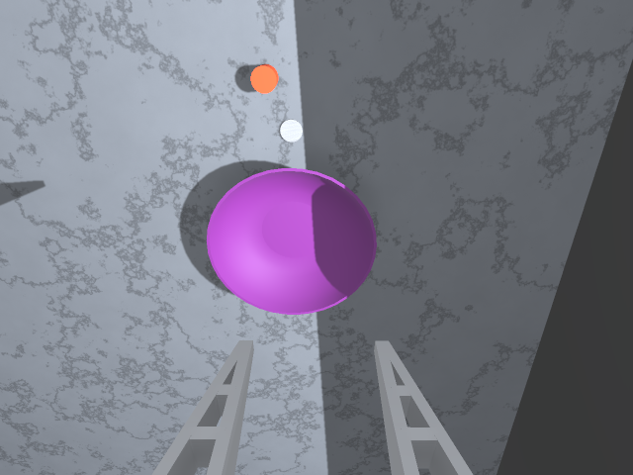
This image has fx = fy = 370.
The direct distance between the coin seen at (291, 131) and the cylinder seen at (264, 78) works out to 2.3 inches.
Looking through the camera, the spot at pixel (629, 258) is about 22.6 inches away.
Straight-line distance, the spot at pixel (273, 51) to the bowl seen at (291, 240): 7.9 inches.
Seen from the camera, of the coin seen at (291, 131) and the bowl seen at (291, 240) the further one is the bowl.
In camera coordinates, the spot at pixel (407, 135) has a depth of 14.9 inches.
